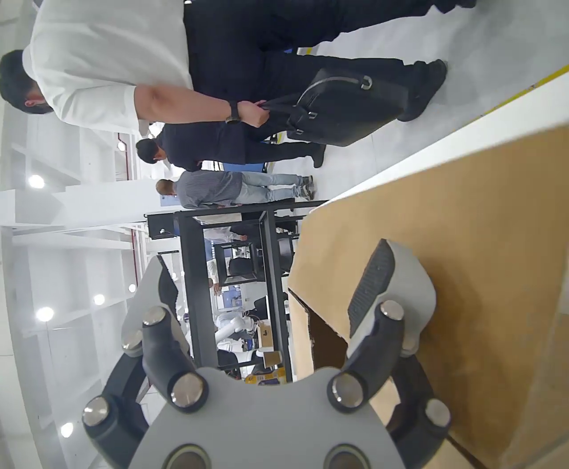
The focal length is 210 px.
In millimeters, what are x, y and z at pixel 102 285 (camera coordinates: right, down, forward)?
(-3611, 1086, 4251)

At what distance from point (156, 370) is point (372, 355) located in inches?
2.55

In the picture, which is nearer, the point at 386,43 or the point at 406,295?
the point at 406,295

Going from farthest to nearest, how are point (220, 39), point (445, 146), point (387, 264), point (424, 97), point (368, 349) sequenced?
point (424, 97) > point (220, 39) > point (445, 146) > point (387, 264) > point (368, 349)

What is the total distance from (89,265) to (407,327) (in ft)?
17.999

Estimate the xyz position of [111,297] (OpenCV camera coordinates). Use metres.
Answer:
(-3.551, 1.375, 4.404)

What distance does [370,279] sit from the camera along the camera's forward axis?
9.2 centimetres

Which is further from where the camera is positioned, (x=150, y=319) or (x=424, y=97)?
(x=424, y=97)

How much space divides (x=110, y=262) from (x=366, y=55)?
559.4 centimetres

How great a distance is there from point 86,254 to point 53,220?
4.191ft

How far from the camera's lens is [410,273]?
0.264 ft

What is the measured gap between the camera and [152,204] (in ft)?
10.296

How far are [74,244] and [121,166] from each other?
2.018 metres

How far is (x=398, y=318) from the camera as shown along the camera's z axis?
0.232ft

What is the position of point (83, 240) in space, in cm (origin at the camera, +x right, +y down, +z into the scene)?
(-365.8, 13.8, 385.0)

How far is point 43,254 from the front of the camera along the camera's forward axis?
127.24 inches

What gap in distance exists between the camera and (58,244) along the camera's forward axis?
3394mm

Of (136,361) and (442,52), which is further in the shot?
(442,52)

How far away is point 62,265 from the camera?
11.598 feet

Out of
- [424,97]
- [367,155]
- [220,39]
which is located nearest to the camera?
[220,39]

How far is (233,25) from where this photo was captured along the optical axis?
2.053 ft

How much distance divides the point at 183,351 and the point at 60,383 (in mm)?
5128

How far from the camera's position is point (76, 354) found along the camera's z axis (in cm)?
346.1
